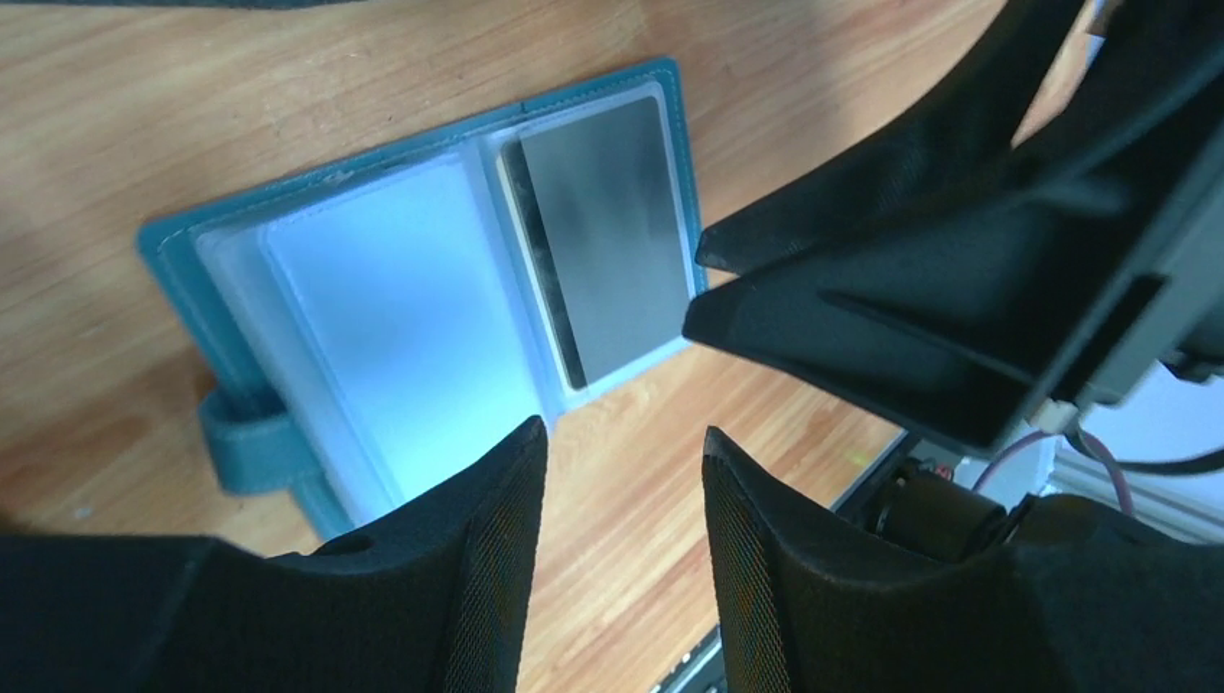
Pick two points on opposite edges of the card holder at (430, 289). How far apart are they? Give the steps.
Physical size ≈ 15.5 cm
Edge pixels: (218, 386), (698, 229)
Apparent size = √((698 - 218)² + (386 - 229)²) = 505 px
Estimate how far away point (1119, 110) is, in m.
0.112
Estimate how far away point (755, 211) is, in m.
0.189
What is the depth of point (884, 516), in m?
0.391
